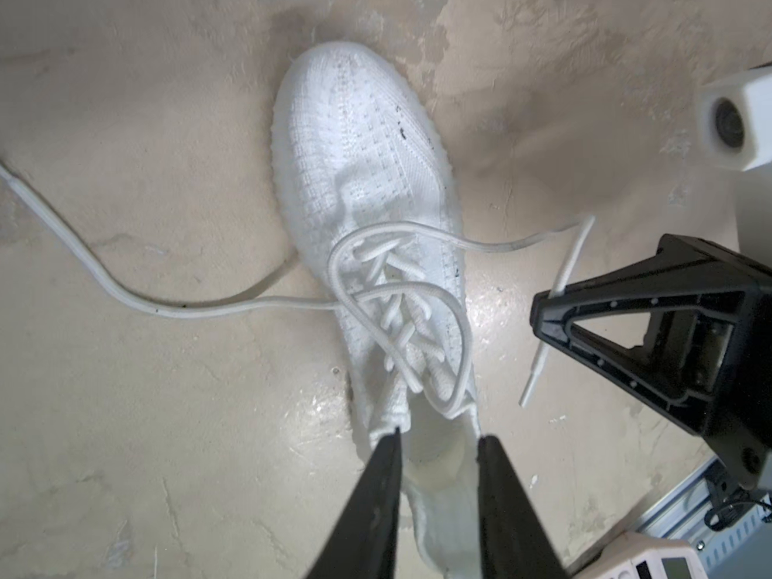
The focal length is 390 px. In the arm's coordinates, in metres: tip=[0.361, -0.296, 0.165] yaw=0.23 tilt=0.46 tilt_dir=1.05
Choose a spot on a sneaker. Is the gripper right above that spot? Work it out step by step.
Sneaker: at (362, 167)
Spot straight below the gripper: (370, 325)
Gap right in the image ≈ 0.003 m
Gap up in the image ≈ 0.068 m
Image right, in the arm's axes = (cos(yaw), sin(yaw)) = (cos(0.23), sin(0.23)) = (0.974, 0.228)
Image up, in the arm's axes = (-sin(yaw), cos(yaw)) = (-0.228, 0.974)
Move = gap right × image right + gap up × image up = 0.003 × (0.974, 0.228) + 0.068 × (-0.228, 0.974) = (-0.013, 0.067) m
Goal = tip + move = (0.361, -0.296) + (-0.013, 0.067) = (0.348, -0.229) m
Distance to move = √((-0.013)² + 0.067²) = 0.068 m
Lined up (within 0.02 m)? 0.068 ≥ 0.02, so no
